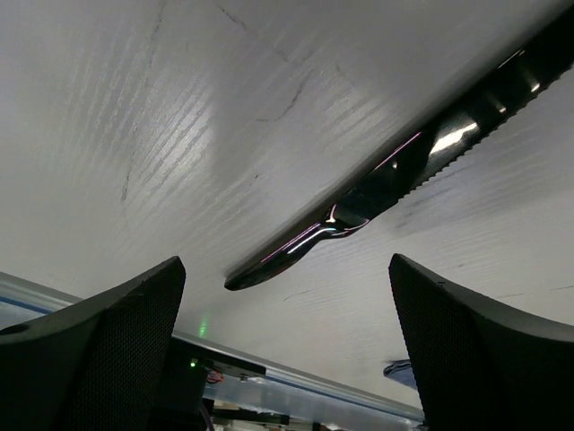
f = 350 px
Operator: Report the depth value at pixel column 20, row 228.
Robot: 20.9 cm
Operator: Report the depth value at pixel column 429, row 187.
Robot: 12.7 cm
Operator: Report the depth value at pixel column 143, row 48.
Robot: 9.7 cm
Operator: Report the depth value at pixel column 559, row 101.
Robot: 9.2 cm
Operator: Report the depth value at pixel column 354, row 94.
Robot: 9.9 cm
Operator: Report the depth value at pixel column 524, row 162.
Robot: 11.0 cm
